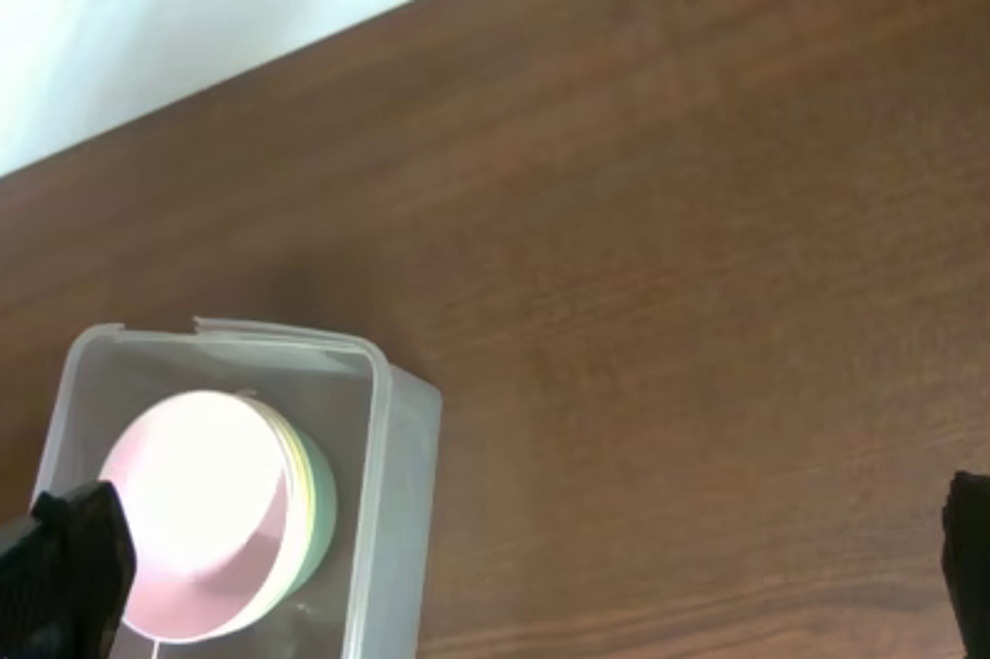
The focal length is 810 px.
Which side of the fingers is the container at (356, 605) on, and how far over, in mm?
Around 72 mm to the left.
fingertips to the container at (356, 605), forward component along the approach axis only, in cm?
18.2 cm in the pointing direction.
